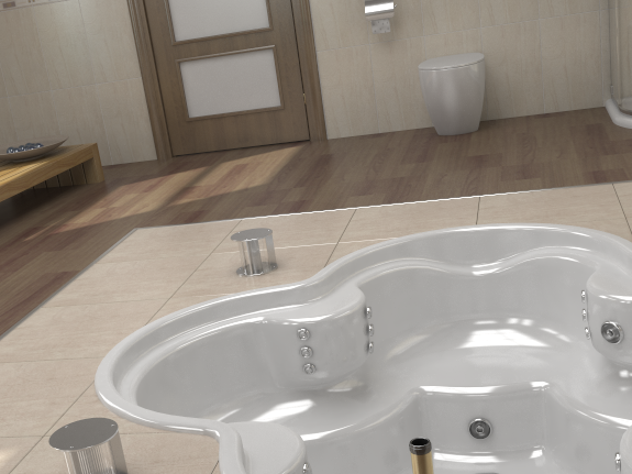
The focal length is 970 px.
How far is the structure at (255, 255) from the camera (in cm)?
344.9
